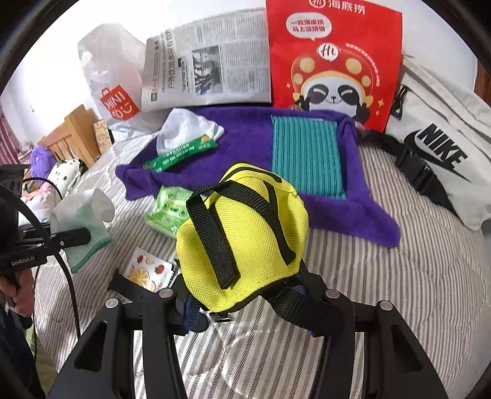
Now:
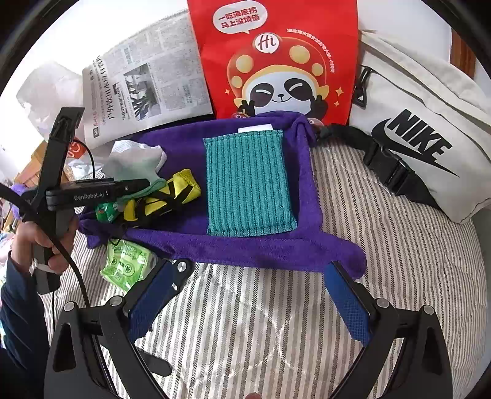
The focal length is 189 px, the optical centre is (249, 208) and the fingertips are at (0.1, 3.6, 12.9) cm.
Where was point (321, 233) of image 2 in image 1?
[371, 201]
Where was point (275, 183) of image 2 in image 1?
[331, 160]
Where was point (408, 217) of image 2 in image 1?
[430, 213]
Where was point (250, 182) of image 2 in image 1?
[311, 156]
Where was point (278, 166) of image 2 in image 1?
[334, 149]
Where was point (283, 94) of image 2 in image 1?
[335, 97]
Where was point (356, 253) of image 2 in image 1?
[394, 226]
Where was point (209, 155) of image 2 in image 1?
[276, 130]
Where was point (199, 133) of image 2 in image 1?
[257, 116]
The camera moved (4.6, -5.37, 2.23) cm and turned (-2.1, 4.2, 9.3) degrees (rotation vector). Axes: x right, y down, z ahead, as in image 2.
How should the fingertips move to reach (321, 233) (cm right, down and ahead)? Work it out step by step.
In image 1: (371, 201)
Lens distortion: too large to triangulate
Depth by eye ~ 14.6 cm
Right of the camera ~ 5.9 cm
Down from the camera ~ 2.0 cm
From the fingertips = (right, down, depth) - fingertips = (5.9, 2.0, 14.6) - (0.1, 3.6, 12.9) = (5.8, -1.6, 1.7) cm
Between the fingers? no
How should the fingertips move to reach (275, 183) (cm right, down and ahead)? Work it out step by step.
In image 1: (331, 160)
Lens distortion: too large to triangulate
Depth by eye ~ 18.9 cm
Right of the camera = (x - centre x) * depth / focal length = (275 - 249) * 18.9 / 189 = 2.6 cm
Down from the camera = (y - centre y) * depth / focal length = (183 - 208) * 18.9 / 189 = -2.5 cm
From the fingertips = (right, down, depth) - fingertips = (2.6, -2.5, 18.9) - (0.1, 3.6, 12.9) = (2.5, -6.1, 6.0) cm
Between the fingers? no
